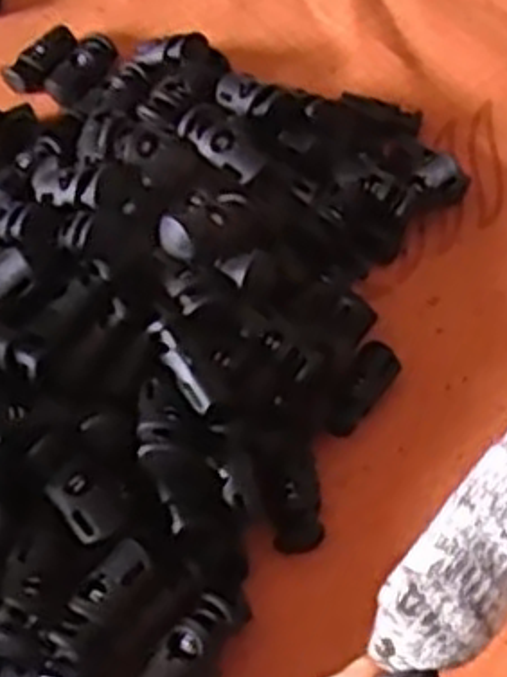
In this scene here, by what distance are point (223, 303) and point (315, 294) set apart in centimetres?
2.8

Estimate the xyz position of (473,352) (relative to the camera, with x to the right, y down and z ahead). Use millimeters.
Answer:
(64, 4, 314)

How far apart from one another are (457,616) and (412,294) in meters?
0.16

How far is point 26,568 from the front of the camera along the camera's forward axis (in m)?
0.25

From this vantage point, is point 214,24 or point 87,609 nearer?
point 87,609

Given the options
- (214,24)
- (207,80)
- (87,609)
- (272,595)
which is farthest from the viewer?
(214,24)

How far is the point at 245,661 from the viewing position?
0.892 feet

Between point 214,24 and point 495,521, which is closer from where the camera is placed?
point 495,521

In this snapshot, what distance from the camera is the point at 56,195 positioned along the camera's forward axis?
0.31 metres

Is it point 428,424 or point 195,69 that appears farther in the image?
point 195,69

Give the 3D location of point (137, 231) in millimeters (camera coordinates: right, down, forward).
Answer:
(-31, -29, 299)

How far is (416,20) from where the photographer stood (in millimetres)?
385

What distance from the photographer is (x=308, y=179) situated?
323 mm

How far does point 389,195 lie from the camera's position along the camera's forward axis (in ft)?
1.07

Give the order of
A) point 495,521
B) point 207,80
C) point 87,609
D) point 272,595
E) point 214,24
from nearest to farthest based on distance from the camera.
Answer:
point 495,521
point 87,609
point 272,595
point 207,80
point 214,24

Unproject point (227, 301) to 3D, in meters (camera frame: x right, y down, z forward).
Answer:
(-0.007, -0.010, 0.286)

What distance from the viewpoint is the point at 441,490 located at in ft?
0.97

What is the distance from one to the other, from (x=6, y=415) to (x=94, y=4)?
0.19 m

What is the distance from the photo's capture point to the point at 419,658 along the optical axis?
6.87 inches

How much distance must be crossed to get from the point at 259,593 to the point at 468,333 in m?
0.10

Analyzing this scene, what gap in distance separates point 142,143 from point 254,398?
87mm

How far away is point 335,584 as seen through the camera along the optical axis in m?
0.28

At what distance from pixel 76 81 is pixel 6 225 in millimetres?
77
